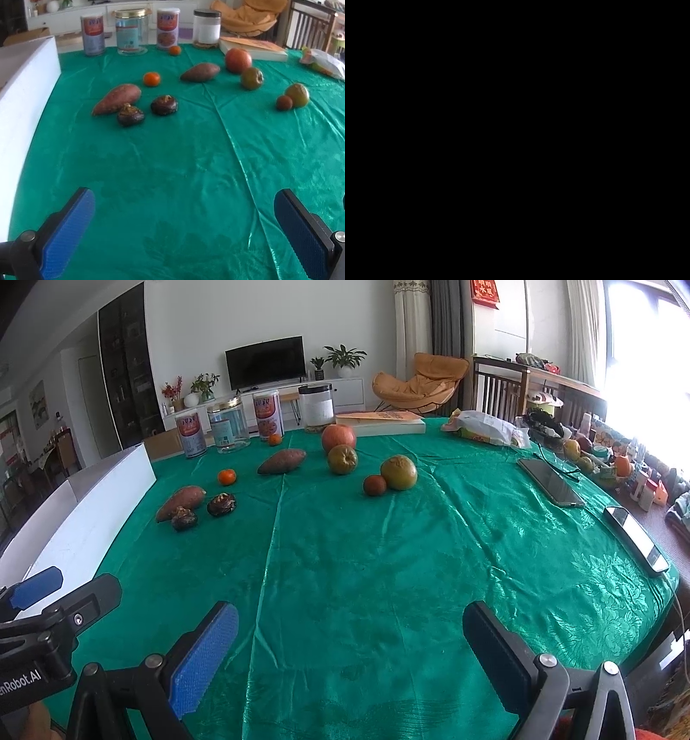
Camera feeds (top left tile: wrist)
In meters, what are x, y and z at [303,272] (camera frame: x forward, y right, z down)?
(0.163, 0.130, 0.138)

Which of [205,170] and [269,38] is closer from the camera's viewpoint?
[205,170]

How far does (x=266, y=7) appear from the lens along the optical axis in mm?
1929

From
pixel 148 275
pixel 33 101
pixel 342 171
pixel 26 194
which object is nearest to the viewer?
pixel 148 275

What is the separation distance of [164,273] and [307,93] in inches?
15.35

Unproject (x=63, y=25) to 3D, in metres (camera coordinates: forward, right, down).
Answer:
(2.321, -1.457, -1.479)

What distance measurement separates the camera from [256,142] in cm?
30.8

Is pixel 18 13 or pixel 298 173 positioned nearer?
pixel 298 173

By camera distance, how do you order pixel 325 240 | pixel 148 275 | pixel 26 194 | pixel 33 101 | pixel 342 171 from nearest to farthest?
1. pixel 325 240
2. pixel 148 275
3. pixel 26 194
4. pixel 342 171
5. pixel 33 101

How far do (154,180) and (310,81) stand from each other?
0.500m

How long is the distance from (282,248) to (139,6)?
112.76 inches

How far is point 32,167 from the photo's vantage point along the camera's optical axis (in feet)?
0.850

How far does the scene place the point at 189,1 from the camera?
239.9 centimetres

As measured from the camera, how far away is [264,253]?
0.185 m

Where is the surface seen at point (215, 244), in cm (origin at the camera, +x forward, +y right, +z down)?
(19.7, 4.2, 10.5)

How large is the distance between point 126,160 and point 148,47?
45.0 centimetres

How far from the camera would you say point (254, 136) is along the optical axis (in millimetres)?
318

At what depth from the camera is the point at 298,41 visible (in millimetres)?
1957

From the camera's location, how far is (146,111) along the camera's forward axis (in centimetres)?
36.1

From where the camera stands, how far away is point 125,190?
244 mm

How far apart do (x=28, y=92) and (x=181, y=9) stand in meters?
2.707

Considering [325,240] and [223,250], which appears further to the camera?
[223,250]

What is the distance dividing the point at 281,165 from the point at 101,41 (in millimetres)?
540
